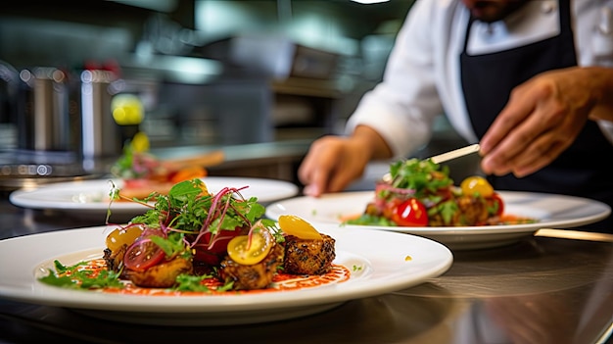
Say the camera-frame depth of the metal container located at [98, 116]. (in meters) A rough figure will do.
Approximately 1.66 m.
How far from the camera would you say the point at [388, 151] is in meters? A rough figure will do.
Approximately 1.33 m.
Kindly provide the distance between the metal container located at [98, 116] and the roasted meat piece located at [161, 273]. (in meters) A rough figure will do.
Approximately 1.12 m.
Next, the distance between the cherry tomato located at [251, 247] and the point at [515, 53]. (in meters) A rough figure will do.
Approximately 0.67 m.
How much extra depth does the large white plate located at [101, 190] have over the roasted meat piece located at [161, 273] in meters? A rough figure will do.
Approximately 0.46 m.
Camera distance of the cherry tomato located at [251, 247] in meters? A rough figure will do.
Approximately 0.59 m.
